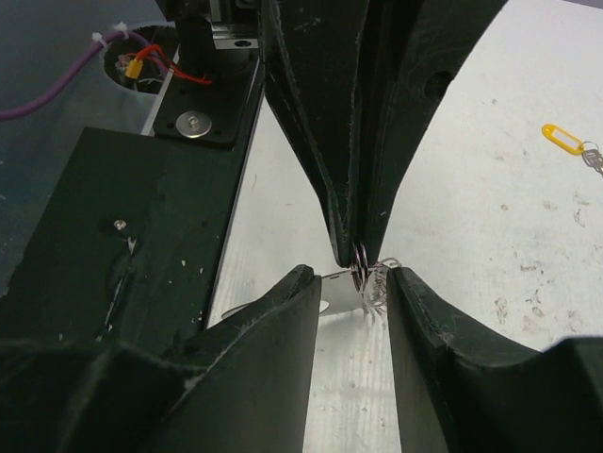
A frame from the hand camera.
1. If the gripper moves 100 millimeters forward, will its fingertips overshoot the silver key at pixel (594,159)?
No
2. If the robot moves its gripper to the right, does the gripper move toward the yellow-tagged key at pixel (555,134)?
Yes
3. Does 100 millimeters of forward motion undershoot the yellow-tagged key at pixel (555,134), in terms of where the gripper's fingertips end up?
Yes
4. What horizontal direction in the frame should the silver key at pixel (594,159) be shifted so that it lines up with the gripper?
left
